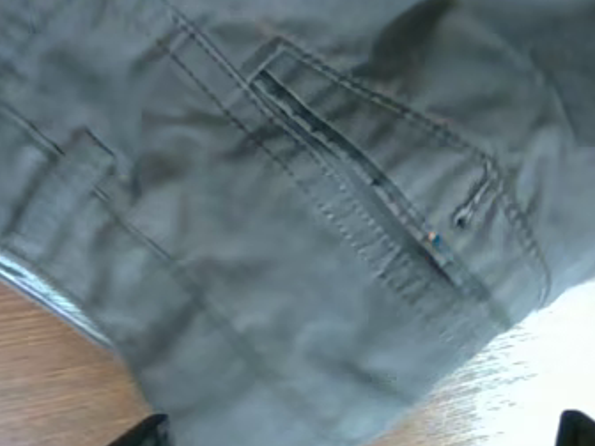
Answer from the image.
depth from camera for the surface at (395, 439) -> 23.9 cm
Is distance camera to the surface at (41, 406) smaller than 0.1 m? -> no
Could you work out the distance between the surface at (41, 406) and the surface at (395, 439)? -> 13.7 cm
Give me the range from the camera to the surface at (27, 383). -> 21.3 cm
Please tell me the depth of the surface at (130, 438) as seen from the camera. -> 8.5 cm
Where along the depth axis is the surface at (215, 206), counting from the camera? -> 20.9 cm
